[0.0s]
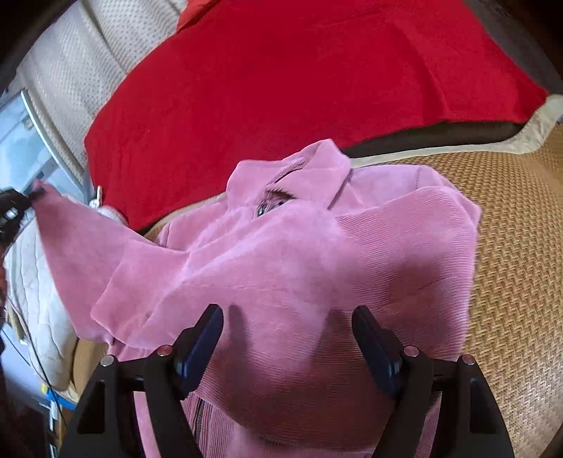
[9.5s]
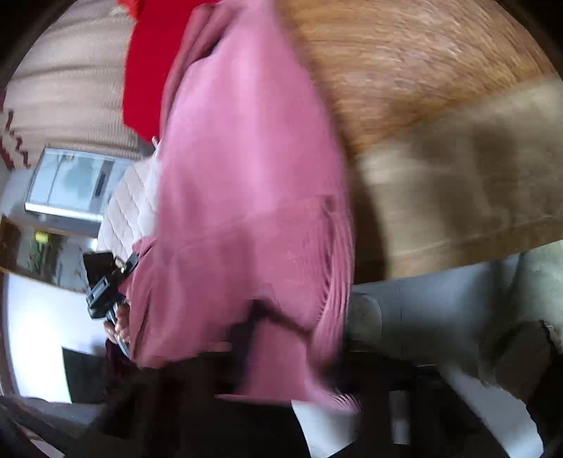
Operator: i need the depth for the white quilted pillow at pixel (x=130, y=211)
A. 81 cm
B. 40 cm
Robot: A. 81 cm
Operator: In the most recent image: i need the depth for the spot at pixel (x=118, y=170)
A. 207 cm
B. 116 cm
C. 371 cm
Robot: B. 116 cm
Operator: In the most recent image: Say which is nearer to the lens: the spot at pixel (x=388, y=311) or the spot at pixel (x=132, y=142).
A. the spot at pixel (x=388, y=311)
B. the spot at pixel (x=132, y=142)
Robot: A. the spot at pixel (x=388, y=311)
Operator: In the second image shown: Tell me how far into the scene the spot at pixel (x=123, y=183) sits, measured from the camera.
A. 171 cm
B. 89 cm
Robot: B. 89 cm
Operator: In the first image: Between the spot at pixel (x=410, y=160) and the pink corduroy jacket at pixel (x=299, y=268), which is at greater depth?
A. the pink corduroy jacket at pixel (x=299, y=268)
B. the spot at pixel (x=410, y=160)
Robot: B. the spot at pixel (x=410, y=160)
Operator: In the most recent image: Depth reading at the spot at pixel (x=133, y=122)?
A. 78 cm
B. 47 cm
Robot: A. 78 cm
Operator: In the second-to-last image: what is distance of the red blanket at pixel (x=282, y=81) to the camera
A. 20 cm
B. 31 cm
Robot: B. 31 cm
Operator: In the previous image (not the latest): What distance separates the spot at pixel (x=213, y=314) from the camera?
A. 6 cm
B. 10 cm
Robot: B. 10 cm
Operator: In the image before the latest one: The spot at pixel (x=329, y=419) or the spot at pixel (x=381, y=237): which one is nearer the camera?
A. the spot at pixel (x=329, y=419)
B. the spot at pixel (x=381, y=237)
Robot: A. the spot at pixel (x=329, y=419)
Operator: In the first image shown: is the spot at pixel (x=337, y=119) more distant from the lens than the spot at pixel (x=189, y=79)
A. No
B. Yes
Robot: A. No
